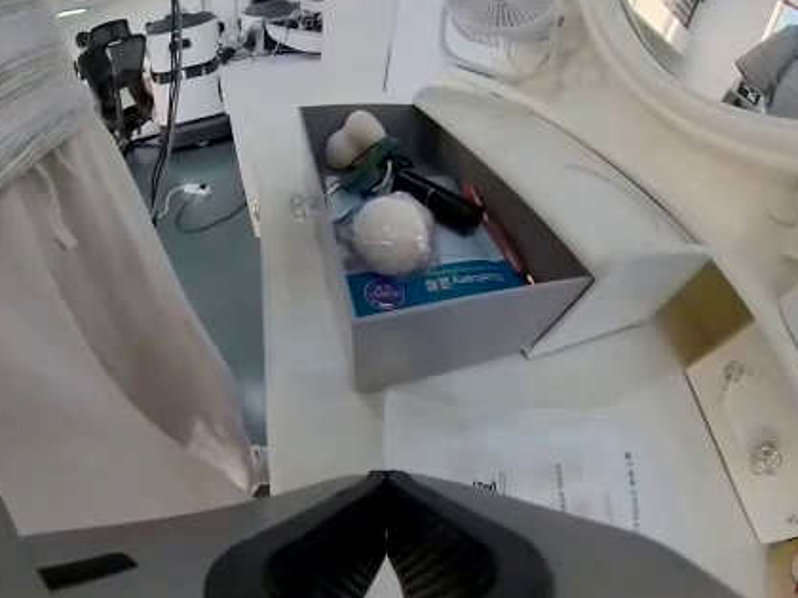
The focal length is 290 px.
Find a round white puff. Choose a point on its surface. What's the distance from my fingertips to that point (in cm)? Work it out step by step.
Where the fingertips would meet: pixel (369, 466), depth ≈ 10.7 cm
Round white puff: pixel (392, 230), depth ≈ 13.7 cm
Forward = object depth − fingertip depth = 13.7 − 10.7 = 3.0 cm
Right of the fingertips ≈ 0.9 cm
Down from the fingertips ≈ -10.3 cm
Distance = √(forward² + right² + down²) = √(3.0² + 0.9² + (-10.3)²) = 10.8 cm
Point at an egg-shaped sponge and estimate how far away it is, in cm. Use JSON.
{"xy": [356, 133], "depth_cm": 21.4}
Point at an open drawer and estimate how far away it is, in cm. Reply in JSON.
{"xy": [456, 336], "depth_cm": 11.6}
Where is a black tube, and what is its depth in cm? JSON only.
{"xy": [436, 194], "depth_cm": 19.5}
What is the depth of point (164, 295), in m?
0.243
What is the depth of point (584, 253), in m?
0.114
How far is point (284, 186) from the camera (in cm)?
24.0
